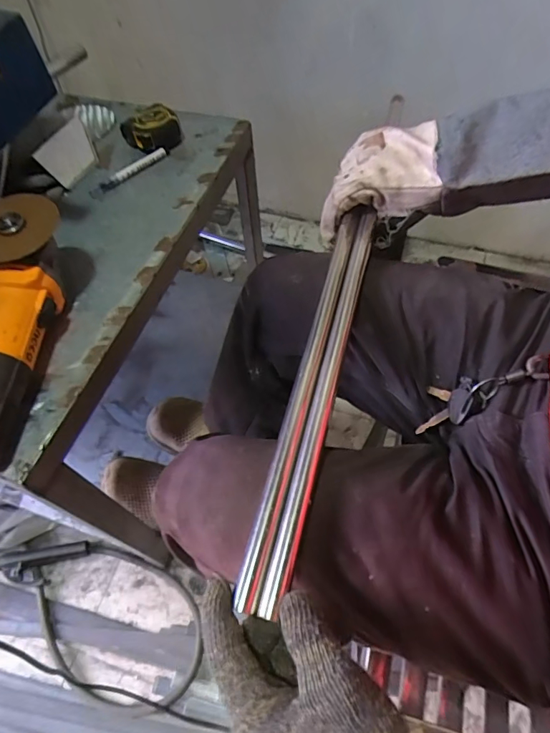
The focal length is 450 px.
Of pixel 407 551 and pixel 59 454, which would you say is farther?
pixel 59 454

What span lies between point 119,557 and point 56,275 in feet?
2.045

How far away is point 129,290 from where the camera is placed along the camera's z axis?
54.4 cm

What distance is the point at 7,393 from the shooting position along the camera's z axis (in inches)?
16.68

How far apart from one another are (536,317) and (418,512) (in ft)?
0.769

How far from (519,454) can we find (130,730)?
0.782 metres

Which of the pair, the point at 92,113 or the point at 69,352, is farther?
the point at 92,113

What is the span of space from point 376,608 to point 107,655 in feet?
2.286

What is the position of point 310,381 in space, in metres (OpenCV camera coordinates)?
(0.030, 0.013, 0.385)

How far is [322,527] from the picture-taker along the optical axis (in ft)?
1.088

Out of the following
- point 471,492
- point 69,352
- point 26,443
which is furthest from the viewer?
point 69,352

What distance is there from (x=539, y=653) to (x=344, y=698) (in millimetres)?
156

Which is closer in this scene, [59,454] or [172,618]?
[59,454]

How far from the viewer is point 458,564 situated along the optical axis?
1.036ft

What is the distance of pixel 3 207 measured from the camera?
1.563 ft

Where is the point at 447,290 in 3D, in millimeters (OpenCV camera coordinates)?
(170, -74, 442)

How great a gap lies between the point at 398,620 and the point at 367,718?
89 millimetres

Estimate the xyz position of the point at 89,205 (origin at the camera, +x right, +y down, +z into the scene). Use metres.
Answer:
(-0.257, -0.223, 0.625)

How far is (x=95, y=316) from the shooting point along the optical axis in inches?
20.48

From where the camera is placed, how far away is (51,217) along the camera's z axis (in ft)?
1.616

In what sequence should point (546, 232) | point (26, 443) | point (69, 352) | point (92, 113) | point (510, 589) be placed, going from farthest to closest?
point (546, 232) → point (92, 113) → point (69, 352) → point (26, 443) → point (510, 589)

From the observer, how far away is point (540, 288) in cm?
47.1

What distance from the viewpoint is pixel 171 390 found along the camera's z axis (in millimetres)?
927
